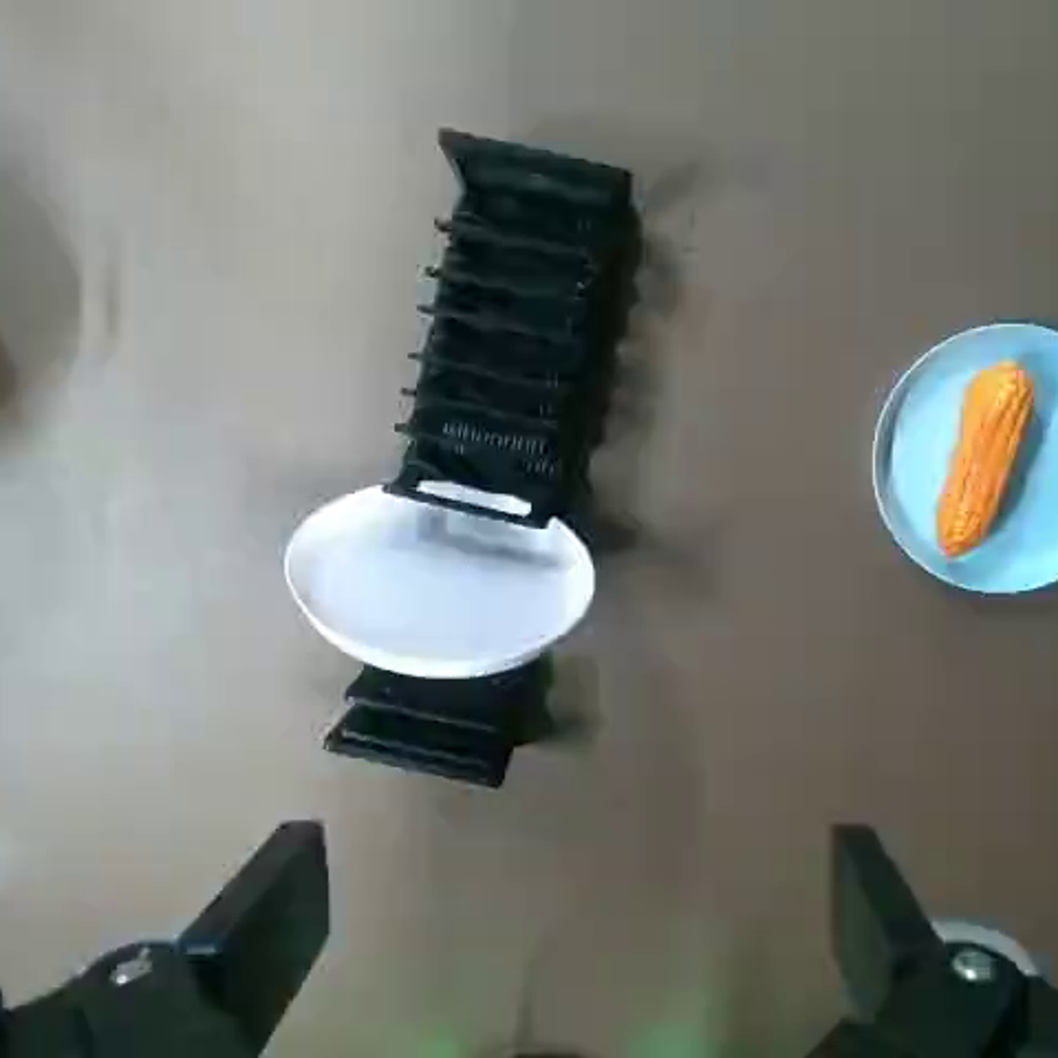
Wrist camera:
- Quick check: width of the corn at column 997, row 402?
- Something like 0.038 meters.
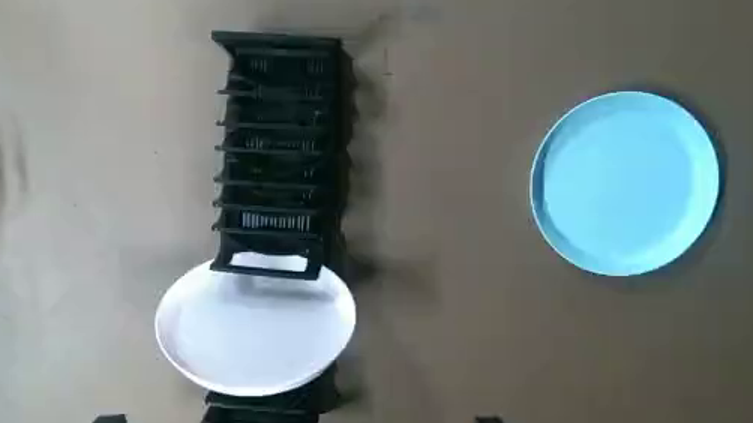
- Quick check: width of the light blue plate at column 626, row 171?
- Something like 0.183 meters.
